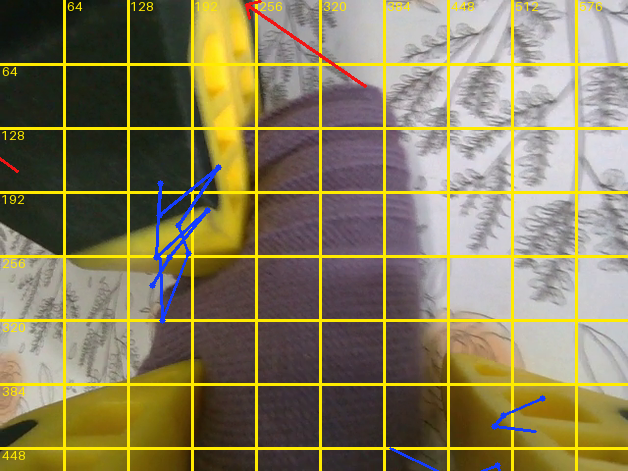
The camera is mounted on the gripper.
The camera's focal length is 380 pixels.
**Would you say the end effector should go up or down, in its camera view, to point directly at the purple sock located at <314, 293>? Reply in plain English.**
It's up.

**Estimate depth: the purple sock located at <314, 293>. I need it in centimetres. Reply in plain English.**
Close to 8 cm.

